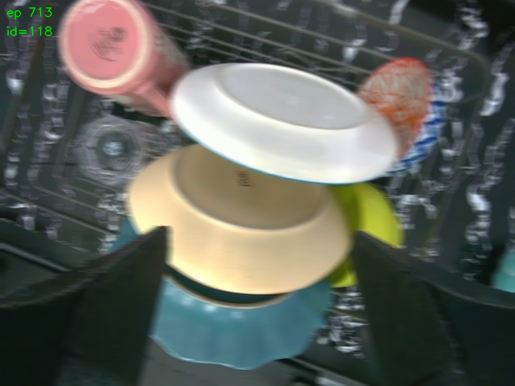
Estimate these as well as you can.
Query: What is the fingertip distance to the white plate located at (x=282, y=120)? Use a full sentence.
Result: The white plate located at (x=282, y=120) lies roughly 10.7 cm from the fingertips.
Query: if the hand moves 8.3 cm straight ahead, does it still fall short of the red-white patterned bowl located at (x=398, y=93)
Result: Yes.
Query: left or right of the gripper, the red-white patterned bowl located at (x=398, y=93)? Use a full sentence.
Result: From the hand's current position, the red-white patterned bowl located at (x=398, y=93) is to the right.
